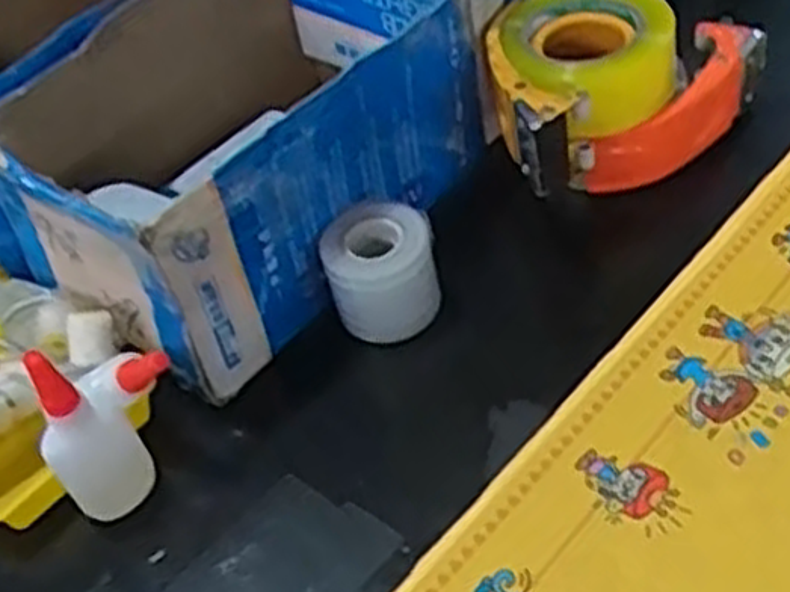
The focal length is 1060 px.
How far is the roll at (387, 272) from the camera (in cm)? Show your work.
Opposite edges: (379, 201), (379, 344)
Actual span ≈ 9.1 cm
Span in the image = 344 - 201 = 143 px
Depth = focal length × actual span / span in the image = 1060 × 9.1 / 143 = 67.5 cm
